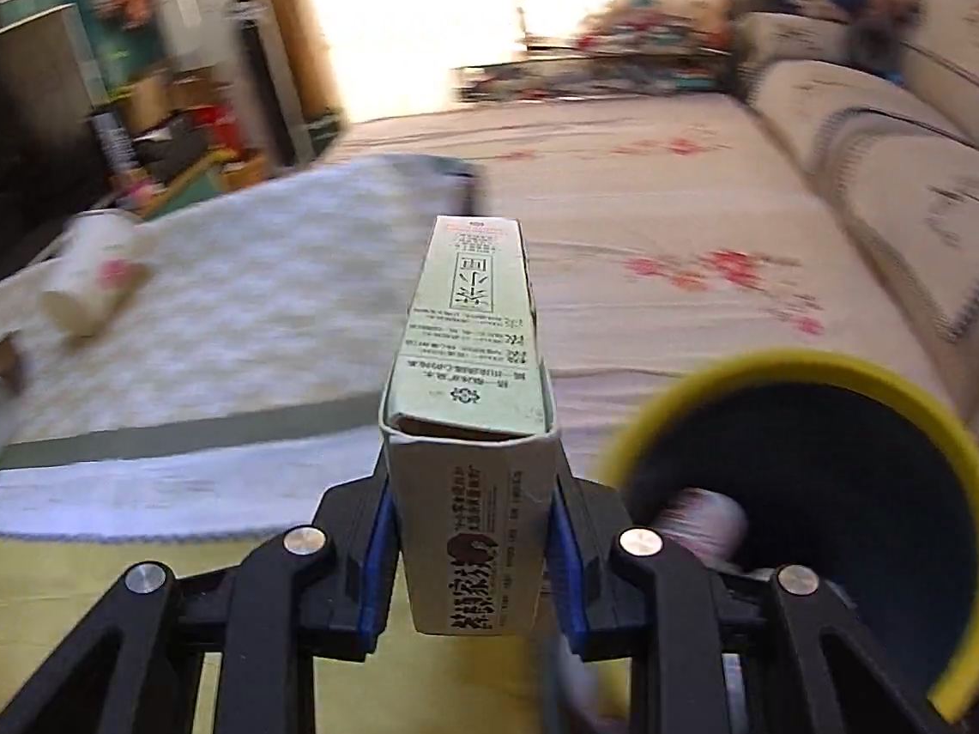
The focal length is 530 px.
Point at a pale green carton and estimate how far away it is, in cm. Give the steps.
Location: (467, 370)
Endpoints: (384, 441), (553, 413)
Span in pixels = √((553 − 384)² + (441 − 413)²) = 171 px
Physical span ≈ 2.9 cm
Distance from the camera = focal length × physical span / span in pixels = 530 × 2.9 / 171 = 9.0 cm
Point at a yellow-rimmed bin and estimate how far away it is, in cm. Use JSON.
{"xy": [896, 439], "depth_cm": 22.7}
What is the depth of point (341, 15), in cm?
247.6
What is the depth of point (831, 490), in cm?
26.6
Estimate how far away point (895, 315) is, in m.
0.858
